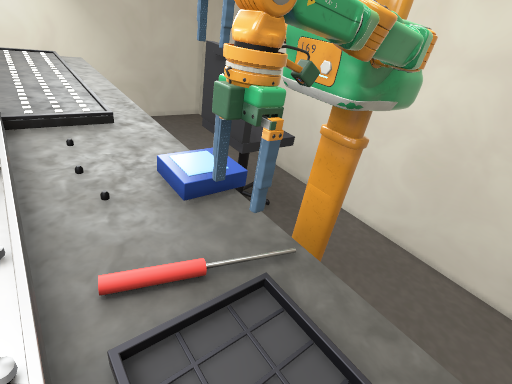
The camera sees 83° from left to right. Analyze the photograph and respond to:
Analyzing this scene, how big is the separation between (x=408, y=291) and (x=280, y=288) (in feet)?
4.646

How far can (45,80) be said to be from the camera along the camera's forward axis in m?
1.060

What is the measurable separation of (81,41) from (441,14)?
105.17 inches

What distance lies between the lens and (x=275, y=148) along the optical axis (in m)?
0.323

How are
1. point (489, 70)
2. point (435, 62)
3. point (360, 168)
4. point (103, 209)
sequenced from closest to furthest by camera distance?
point (103, 209), point (489, 70), point (435, 62), point (360, 168)

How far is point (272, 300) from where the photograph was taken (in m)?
0.408

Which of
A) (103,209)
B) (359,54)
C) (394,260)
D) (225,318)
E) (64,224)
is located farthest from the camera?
(394,260)

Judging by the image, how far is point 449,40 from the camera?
142.6cm

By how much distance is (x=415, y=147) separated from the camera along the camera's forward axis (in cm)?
165.5

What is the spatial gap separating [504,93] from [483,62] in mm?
175

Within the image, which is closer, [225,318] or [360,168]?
[225,318]

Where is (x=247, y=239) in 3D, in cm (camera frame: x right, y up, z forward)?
(-1.5, -8.6, 52.2)

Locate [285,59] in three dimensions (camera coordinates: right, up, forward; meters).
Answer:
(0.031, 0.140, 0.304)

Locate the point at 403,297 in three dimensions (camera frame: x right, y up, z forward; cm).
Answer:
(76.1, -54.4, 148.2)

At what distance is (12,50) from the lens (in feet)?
4.526

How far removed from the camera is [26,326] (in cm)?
28.0

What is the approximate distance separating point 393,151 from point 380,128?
165 millimetres

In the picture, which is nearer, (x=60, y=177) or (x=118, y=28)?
(x=60, y=177)

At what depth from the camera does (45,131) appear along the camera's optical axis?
76.1 centimetres

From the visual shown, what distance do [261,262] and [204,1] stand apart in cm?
52.9

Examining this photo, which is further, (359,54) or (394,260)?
(394,260)

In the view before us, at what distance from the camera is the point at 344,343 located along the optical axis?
14.83 inches

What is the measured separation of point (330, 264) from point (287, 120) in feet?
4.209
